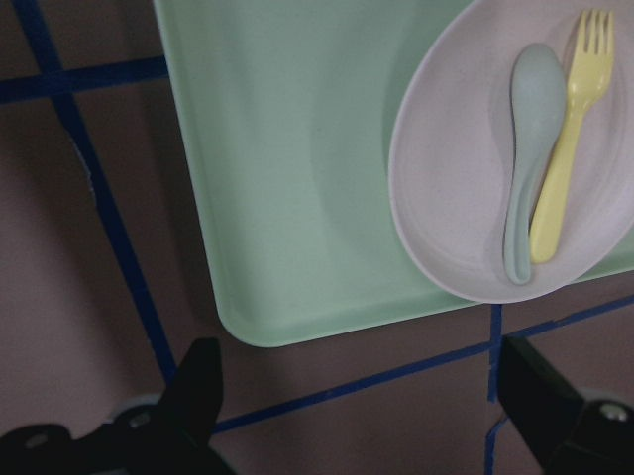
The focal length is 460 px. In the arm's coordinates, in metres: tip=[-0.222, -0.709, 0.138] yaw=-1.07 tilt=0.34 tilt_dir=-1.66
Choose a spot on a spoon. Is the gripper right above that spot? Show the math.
Spoon: pixel (538, 81)
Going straight down, the gripper lands at: (286, 221)
Gap right in the picture ≈ 0.155 m
Gap up in the picture ≈ 0.073 m
Picture right, in the arm's axes = (cos(yaw), sin(yaw)) = (cos(-1.07), sin(-1.07)) = (0.480, -0.877)
Picture up, in the arm's axes = (-sin(yaw), cos(yaw)) = (0.877, 0.480)
Move = gap right × picture right + gap up × picture up = 0.155 × (0.480, -0.877) + 0.073 × (0.877, 0.480) = (0.138, -0.101) m
New position = tip + move = (-0.222, -0.709) + (0.138, -0.101) = (-0.084, -0.810) m
Length of the move = √(0.138² + (-0.101)²) = 0.171 m
Lined up (within 0.02 m)? 0.171 ≥ 0.02, so no
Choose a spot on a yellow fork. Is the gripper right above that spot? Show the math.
Yellow fork: pixel (592, 59)
Going straight down, the gripper lands at: (286, 221)
Gap right in the picture ≈ 0.185 m
Gap up in the picture ≈ 0.086 m
Picture right, in the arm's axes = (cos(yaw), sin(yaw)) = (cos(-1.07), sin(-1.07)) = (0.480, -0.877)
Picture up, in the arm's axes = (-sin(yaw), cos(yaw)) = (0.877, 0.480)
Move = gap right × picture right + gap up × picture up = 0.185 × (0.480, -0.877) + 0.086 × (0.877, 0.480) = (0.164, -0.121) m
New position = tip + move = (-0.222, -0.709) + (0.164, -0.121) = (-0.058, -0.830) m
Length of the move = √(0.164² + (-0.121)²) = 0.204 m
Lined up (within 0.02 m)? 0.204 ≥ 0.02, so no
